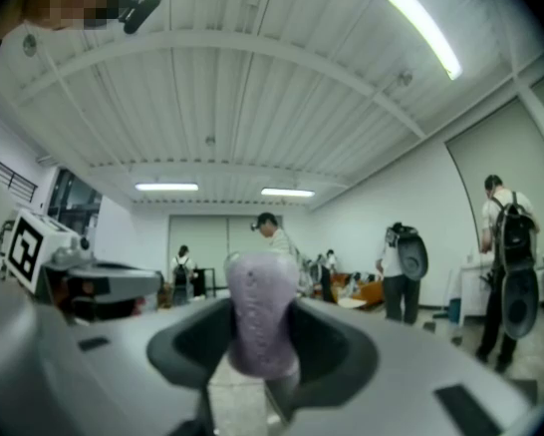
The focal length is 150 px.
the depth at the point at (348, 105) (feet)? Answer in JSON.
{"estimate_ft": 5.3}
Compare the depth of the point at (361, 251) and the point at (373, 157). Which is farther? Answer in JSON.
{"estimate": "point at (361, 251)"}
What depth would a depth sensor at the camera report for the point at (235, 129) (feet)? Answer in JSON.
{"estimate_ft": 6.2}
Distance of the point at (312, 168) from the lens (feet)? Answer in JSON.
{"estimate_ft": 10.0}
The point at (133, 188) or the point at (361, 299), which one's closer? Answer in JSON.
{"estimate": "point at (361, 299)"}
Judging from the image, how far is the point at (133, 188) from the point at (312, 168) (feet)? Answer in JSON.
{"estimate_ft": 14.3}
